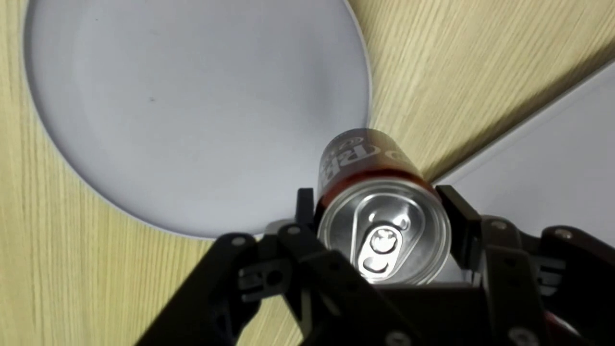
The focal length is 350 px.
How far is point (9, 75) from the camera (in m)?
0.283
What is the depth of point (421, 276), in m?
0.148
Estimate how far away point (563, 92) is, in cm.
26.8
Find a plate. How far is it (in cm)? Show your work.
Position in the image: (191, 119)
Edges: (41, 118), (368, 118)
Size in pixels = 368 − 41 = 327 px
Real size ≈ 26.3 cm
Distance = focal length × real size ÷ size in pixels = 350 × 26.3 ÷ 327 = 28.1 cm
